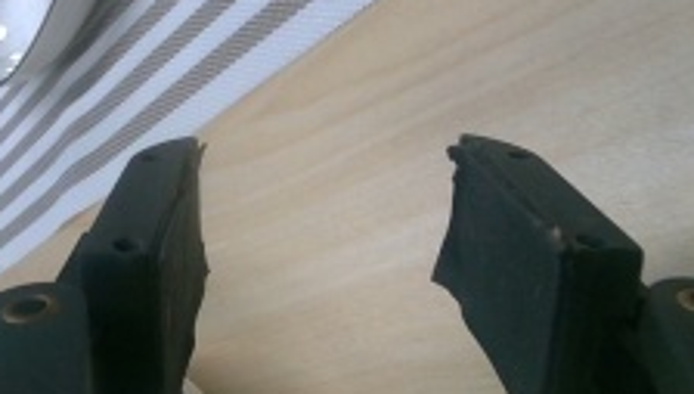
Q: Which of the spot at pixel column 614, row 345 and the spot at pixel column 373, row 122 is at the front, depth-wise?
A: the spot at pixel column 614, row 345
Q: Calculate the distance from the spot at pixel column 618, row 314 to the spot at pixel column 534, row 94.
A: 8.5 centimeters
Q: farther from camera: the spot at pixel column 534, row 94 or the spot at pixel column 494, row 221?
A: the spot at pixel column 534, row 94
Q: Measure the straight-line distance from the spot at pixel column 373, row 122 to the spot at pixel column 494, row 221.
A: 9.8 centimeters
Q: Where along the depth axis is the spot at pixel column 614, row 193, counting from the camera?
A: 13.8 centimeters
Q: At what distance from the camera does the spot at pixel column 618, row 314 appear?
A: 7.4 centimeters
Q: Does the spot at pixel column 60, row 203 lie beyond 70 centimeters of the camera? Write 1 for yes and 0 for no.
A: 0
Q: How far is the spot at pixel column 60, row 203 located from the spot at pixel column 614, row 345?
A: 29.2 centimeters
